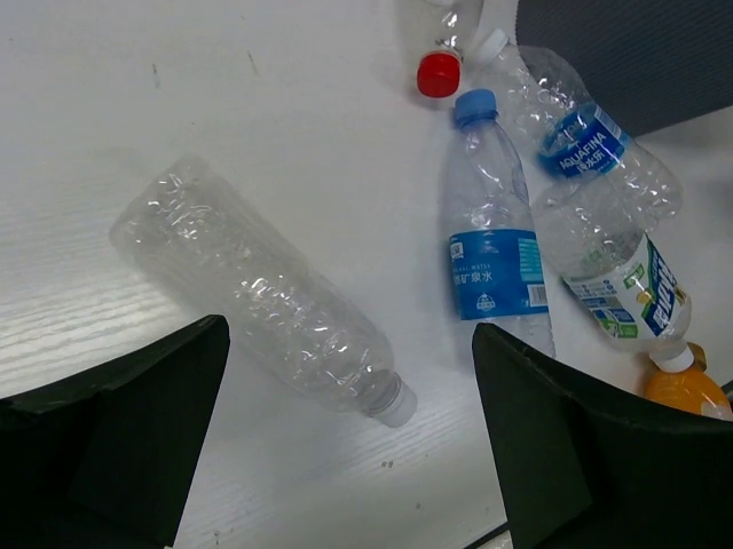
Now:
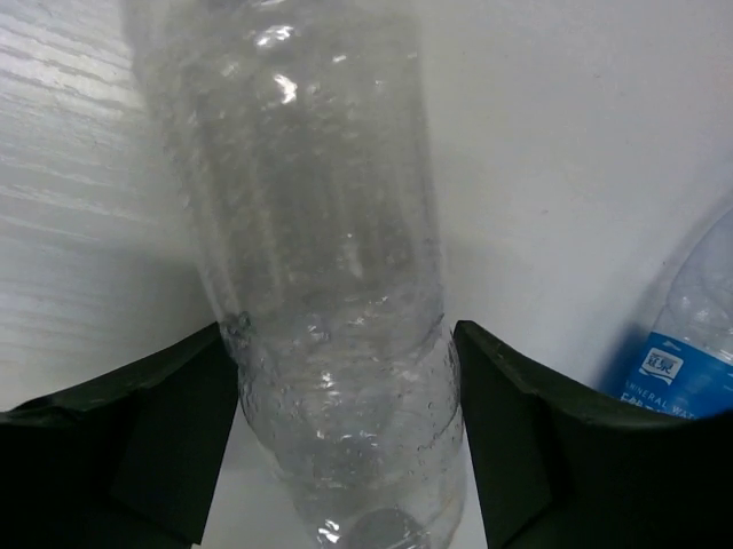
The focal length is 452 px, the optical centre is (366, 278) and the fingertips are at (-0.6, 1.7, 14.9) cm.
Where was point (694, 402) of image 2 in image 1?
[480, 257]
